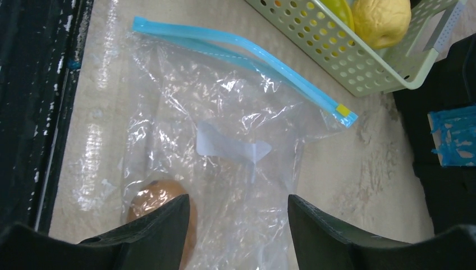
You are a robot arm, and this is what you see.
the on-screen vertical direction for getting the pale green basket at (x=390, y=70) to the teal zip strip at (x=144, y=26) is up
Considering the brown fruit at (x=158, y=193) and the yellow fruit at (x=382, y=16), the object farther from the gripper's fingertips is the yellow fruit.
In image coordinates, the teal zip strip lies on the following side of the gripper: left.
